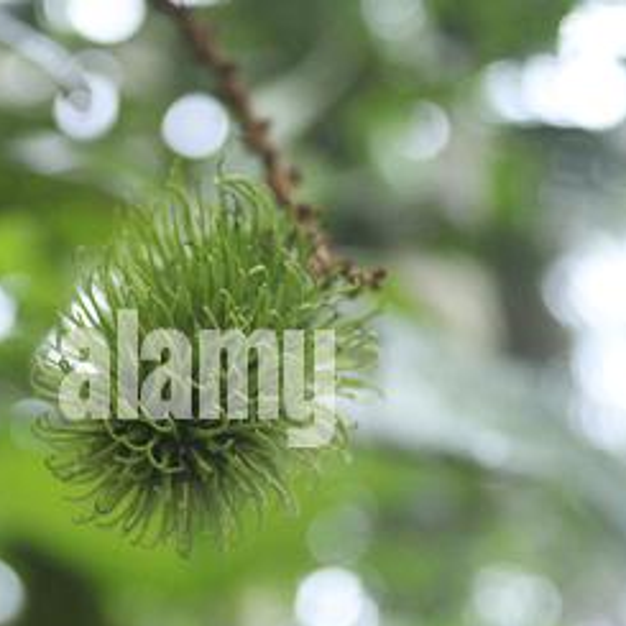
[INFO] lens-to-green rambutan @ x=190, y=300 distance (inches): 14.2
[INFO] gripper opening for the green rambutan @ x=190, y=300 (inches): 1.8
